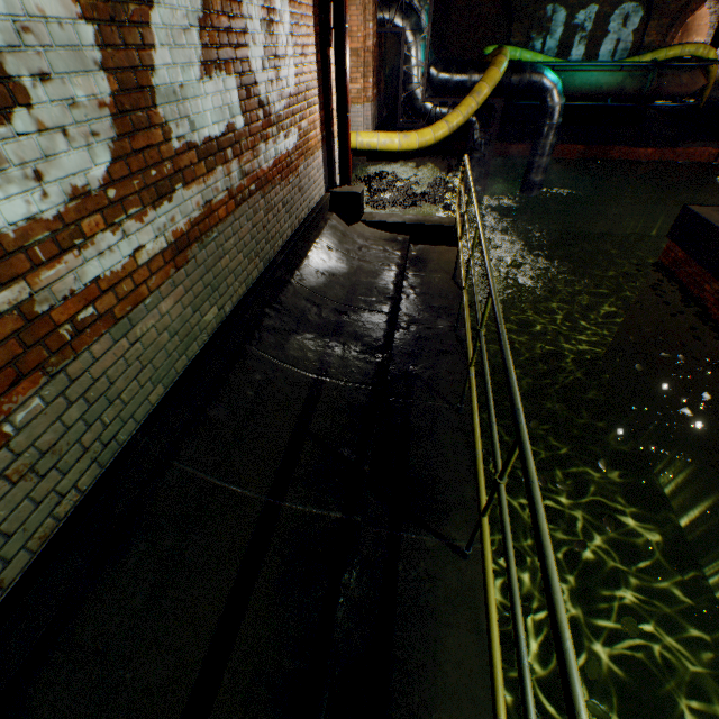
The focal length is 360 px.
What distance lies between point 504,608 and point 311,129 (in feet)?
27.5

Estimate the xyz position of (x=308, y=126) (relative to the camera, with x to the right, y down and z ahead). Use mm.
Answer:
(-688, -3136, 4836)

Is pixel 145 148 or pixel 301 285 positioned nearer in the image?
pixel 145 148

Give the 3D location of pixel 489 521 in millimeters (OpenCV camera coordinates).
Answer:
(2710, 3390, 7508)

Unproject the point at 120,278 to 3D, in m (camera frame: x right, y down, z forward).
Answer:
(-1.36, -0.47, 2.05)

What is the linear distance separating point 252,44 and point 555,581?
4.34m

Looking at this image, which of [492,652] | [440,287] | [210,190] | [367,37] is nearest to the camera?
[492,652]

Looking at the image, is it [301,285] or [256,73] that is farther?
[301,285]

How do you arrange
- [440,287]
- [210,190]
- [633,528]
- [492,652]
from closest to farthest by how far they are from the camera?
[492,652]
[210,190]
[440,287]
[633,528]

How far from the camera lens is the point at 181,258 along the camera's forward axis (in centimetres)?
256

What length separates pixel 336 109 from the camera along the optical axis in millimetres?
5578

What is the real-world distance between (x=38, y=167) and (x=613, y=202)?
20.4m

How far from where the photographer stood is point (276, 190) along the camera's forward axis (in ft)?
13.3

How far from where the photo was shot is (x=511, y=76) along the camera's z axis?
9836 millimetres

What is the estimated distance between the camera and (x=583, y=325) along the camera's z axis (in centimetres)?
1331

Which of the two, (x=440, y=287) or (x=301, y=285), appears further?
(x=440, y=287)

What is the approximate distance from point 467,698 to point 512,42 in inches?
806

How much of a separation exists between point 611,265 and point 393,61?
1244 centimetres

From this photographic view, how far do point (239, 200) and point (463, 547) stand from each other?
333 cm

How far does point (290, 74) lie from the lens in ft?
13.4

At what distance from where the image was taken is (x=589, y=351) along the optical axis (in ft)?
37.3

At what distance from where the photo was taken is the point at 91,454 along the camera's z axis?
6.52 ft

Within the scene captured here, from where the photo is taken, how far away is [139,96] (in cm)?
204
